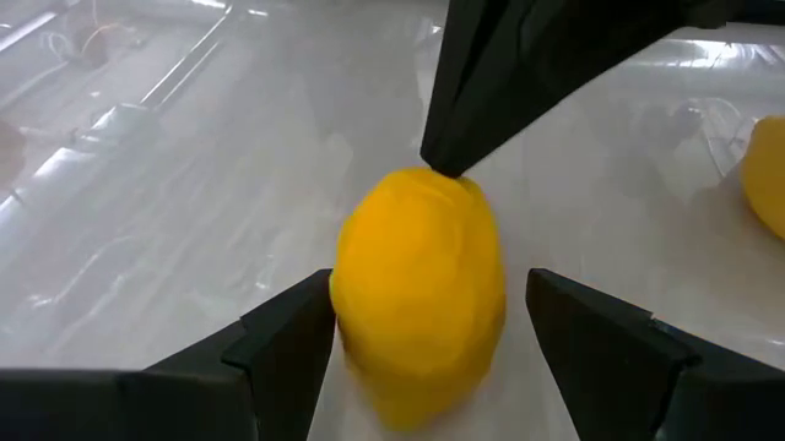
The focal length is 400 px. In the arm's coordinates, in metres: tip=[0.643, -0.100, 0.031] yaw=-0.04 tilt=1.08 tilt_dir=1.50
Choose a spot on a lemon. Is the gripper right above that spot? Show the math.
Lemon: pixel (421, 287)
Spot straight below the gripper: (432, 293)
Gap right in the picture ≈ -0.005 m
Gap up in the picture ≈ -0.013 m
Picture right, in the arm's axes = (cos(yaw), sin(yaw)) = (cos(-0.04), sin(-0.04)) = (0.999, -0.040)
Picture up, in the arm's axes = (-sin(yaw), cos(yaw)) = (0.040, 0.999)
Move = gap right × picture right + gap up × picture up = -0.005 × (0.999, -0.040) + (-0.013) × (0.040, 0.999) = (-0.006, -0.013) m
Goal = tip + move = (0.643, -0.100) + (-0.006, -0.013) = (0.637, -0.113) m
Distance to move = √((-0.006)² + (-0.013)²) = 0.014 m
Lined up (within 0.02 m)? 0.014 < 0.02, so yes
